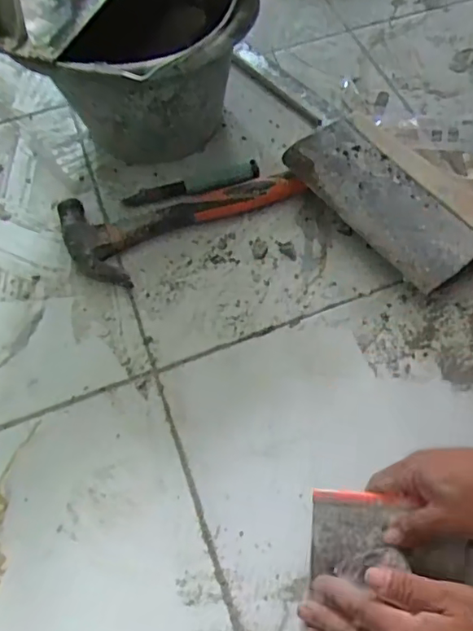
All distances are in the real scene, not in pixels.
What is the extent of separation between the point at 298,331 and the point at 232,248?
124mm

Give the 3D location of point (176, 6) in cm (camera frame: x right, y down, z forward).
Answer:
(-7.2, -37.8, 66.9)

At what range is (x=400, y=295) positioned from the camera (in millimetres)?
566

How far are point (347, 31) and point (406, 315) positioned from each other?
497 millimetres

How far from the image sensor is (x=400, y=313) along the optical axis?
55.4cm

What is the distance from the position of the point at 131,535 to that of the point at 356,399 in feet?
0.749

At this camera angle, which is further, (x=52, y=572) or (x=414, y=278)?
(x=414, y=278)

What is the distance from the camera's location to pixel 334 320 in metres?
0.556

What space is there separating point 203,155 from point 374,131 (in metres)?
0.207

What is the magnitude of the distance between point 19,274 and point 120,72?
24.5 cm

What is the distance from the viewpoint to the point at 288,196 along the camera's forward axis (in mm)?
628

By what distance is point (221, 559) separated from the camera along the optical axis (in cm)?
46.1

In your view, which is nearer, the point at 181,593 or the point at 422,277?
the point at 181,593

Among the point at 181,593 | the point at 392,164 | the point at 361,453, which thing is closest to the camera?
the point at 181,593

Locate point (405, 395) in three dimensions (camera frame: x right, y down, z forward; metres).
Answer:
(0.159, 0.074, 0.514)

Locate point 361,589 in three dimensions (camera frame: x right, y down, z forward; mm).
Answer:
(91, 197, 404)

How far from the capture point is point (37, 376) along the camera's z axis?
0.557 m

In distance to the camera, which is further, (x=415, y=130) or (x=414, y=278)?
(x=415, y=130)

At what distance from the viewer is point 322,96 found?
27.93 inches

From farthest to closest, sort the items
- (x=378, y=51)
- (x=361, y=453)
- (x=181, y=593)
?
(x=378, y=51)
(x=361, y=453)
(x=181, y=593)

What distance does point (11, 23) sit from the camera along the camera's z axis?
1.712ft

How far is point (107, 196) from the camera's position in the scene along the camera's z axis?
0.668 meters

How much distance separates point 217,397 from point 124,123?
1.063 ft
